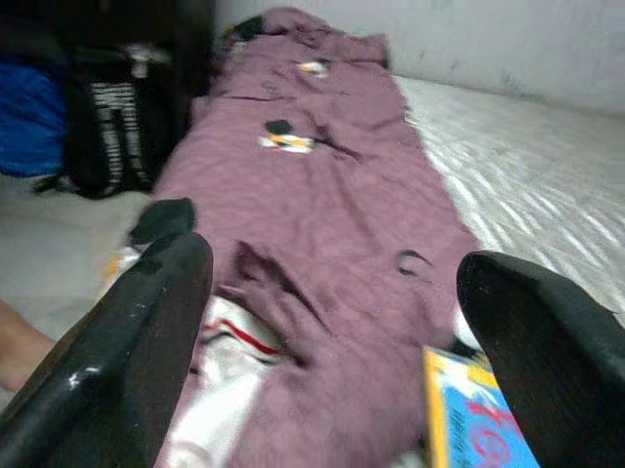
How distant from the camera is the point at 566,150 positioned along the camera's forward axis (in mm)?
954

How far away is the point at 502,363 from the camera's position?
0.278ft

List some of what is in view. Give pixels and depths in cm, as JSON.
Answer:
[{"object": "dark striped bag", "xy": [108, 126], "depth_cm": 104.1}]

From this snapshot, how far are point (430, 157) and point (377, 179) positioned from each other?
0.236 m

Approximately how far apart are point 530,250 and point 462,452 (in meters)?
0.370

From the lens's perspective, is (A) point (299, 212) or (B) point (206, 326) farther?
(A) point (299, 212)

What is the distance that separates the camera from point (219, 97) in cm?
80.7

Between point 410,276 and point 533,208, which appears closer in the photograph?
point 410,276

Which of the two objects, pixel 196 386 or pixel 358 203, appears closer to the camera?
pixel 196 386

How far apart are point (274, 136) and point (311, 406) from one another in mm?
548

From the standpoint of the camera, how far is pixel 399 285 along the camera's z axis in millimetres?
357

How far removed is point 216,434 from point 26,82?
1.248m

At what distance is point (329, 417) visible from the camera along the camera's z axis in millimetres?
202

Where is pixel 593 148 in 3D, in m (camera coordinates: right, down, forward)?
(0.699, -0.214, 1.011)

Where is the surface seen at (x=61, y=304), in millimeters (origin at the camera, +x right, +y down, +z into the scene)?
(-527, 148, 818)

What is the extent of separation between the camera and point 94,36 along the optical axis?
0.931m

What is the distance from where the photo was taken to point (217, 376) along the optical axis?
246 mm

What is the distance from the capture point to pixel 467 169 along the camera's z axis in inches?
29.87
